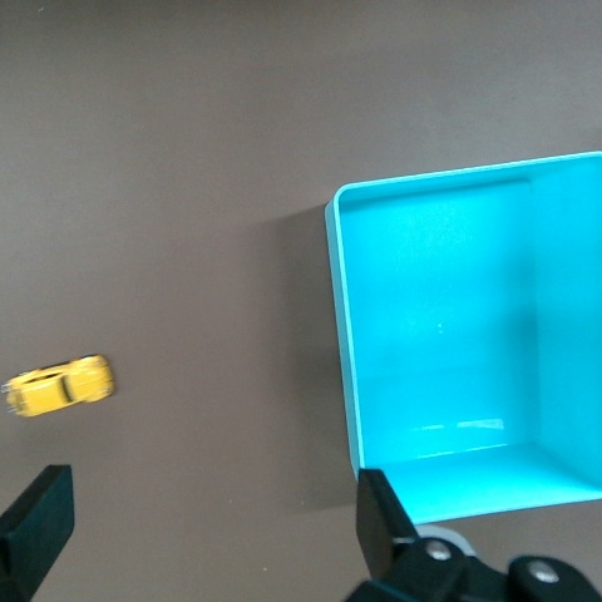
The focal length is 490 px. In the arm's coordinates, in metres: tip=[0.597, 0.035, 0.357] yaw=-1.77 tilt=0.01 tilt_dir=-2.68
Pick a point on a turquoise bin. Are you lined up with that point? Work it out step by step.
Turquoise bin: pixel (345, 340)
Spot straight below the gripper: (235, 316)
Offset right in the image: about 0.103 m
Offset up in the image: about -0.014 m
Image right, in the arm's axes = (cos(yaw), sin(yaw)) = (cos(-1.77), sin(-1.77)) = (-0.198, -0.980)
Image up, in the arm's axes = (-sin(yaw), cos(yaw)) = (0.980, -0.198)
Move = offset right * image right + offset up * image up = 0.103 * (-0.198, -0.980) + (-0.014) * (0.980, -0.198) = (-0.034, -0.098) m
Target = tip + move = (0.597, 0.035) + (-0.034, -0.098) = (0.563, -0.063) m
Length of the move = sqrt((-0.034)^2 + (-0.098)^2) = 0.104 m
Lined up (within 0.02 m)? 0.104 >= 0.02, so no
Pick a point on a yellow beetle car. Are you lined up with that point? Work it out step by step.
Yellow beetle car: pixel (58, 388)
Spot straight below the gripper: (235, 316)
Offset right in the image: about -0.185 m
Offset up in the image: about -0.069 m
Image right, in the arm's axes = (cos(yaw), sin(yaw)) = (cos(-1.77), sin(-1.77)) = (-0.198, -0.980)
Image up, in the arm's axes = (-sin(yaw), cos(yaw)) = (0.980, -0.198)
Move = offset right * image right + offset up * image up = -0.185 * (-0.198, -0.980) + (-0.069) * (0.980, -0.198) = (-0.031, 0.195) m
Target = tip + move = (0.597, 0.035) + (-0.031, 0.195) = (0.566, 0.230) m
Length of the move = sqrt((-0.031)^2 + 0.195^2) = 0.197 m
Lined up (within 0.02 m)? 0.197 >= 0.02, so no
